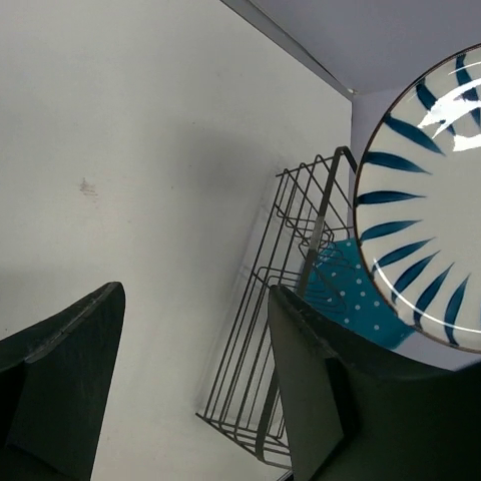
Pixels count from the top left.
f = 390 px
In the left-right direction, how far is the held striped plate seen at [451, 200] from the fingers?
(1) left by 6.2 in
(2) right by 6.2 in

(2)

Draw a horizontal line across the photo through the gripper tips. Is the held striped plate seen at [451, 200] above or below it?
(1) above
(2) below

(1)

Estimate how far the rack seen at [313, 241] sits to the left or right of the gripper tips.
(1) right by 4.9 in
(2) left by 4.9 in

(1)

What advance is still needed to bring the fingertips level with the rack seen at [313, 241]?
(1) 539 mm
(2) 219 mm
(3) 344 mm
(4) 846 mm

(2)

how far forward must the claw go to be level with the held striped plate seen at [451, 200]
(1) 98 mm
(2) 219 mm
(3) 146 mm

(1)

